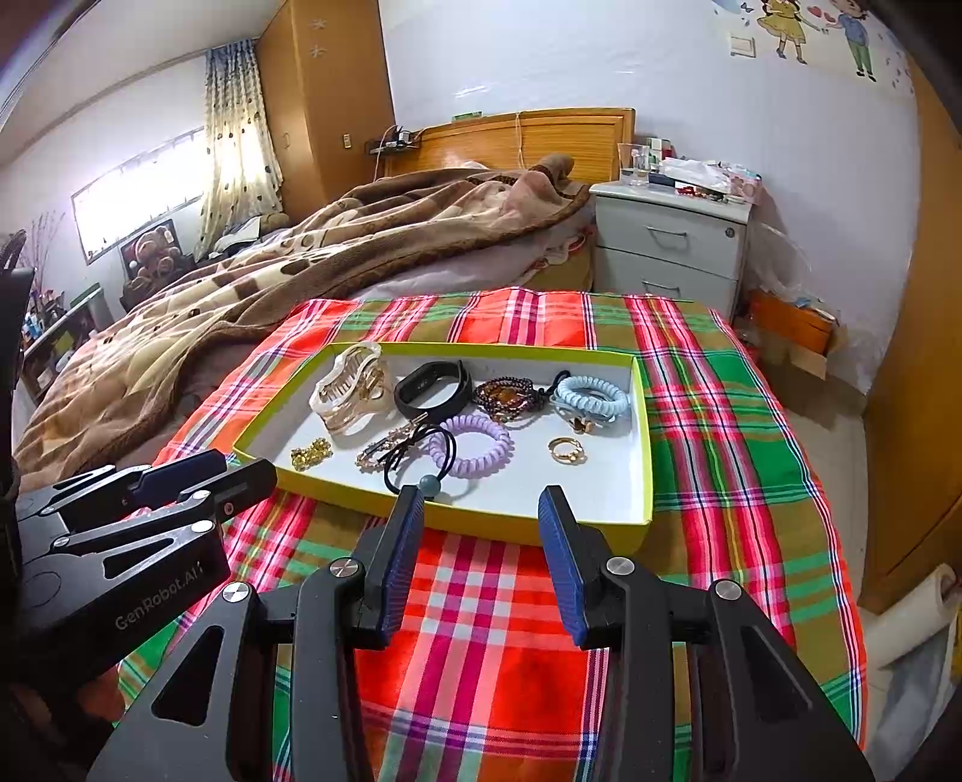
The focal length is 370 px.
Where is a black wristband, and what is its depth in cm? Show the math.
Position in the image: (428, 373)
Edge pixels: (399, 410), (469, 374)
Size in the image = √((469 − 399)² + (410 − 374)²) = 79 px
True size ≈ 6.2 cm
Depth = focal length × true size ÷ size in the image = 370 × 6.2 ÷ 79 = 29.0 cm
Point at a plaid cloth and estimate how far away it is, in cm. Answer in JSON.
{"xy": [482, 688], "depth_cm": 13.3}
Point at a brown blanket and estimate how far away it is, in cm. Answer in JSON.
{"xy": [192, 321], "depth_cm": 67.3}
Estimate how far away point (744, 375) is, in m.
0.274
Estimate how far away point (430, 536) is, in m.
0.203
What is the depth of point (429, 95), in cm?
144.7
